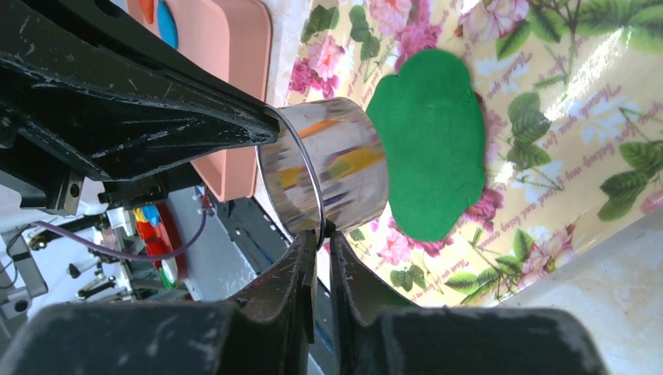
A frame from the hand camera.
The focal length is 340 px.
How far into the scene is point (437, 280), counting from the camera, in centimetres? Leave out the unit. 22.8
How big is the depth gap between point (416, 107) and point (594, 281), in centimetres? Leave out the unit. 4.0
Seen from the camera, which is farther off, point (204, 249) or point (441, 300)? point (204, 249)
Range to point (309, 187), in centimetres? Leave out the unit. 18.4
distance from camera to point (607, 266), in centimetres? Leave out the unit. 15.1
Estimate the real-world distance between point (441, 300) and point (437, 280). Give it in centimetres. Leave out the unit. 1.6
